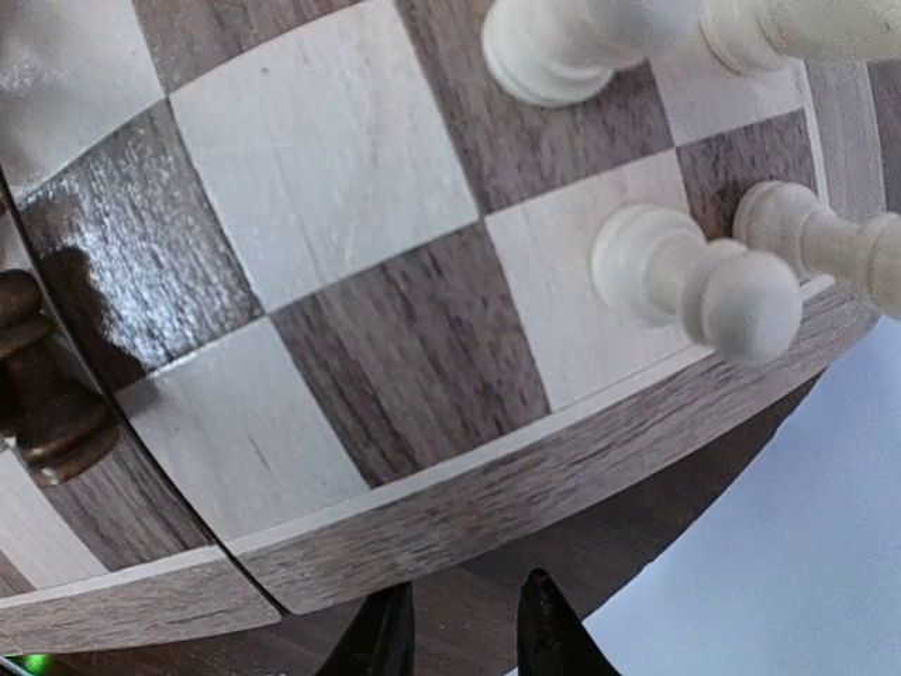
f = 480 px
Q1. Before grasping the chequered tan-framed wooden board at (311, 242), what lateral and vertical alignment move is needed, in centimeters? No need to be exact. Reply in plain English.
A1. Shift 2 centimetres to the left and 8 centimetres up.

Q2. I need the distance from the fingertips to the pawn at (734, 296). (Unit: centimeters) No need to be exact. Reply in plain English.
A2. Distance is 8 centimetres.

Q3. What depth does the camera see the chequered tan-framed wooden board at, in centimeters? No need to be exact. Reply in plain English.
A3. The chequered tan-framed wooden board sits about 5 centimetres away.

